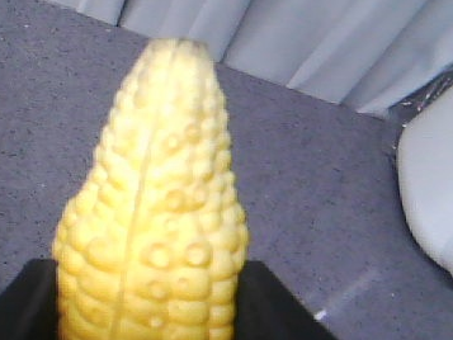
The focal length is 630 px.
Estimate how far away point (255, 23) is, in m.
0.678
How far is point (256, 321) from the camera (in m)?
0.098
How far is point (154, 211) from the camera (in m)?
0.108
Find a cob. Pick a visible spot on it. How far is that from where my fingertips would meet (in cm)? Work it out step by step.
Where the fingertips would meet: at (148, 305), depth ≈ 12.0 cm
Cob: at (150, 246), depth ≈ 10.6 cm
Ahead = object depth - fingertip depth = 10.6 - 12.0 = -1.4 cm
Right of the fingertips ≈ 0.0 cm
Down from the fingertips ≈ -1.3 cm
Straight-line distance = √(ahead² + right² + down²) = √((-1.4)² + 0.0² + (-1.3)²) = 1.9 cm
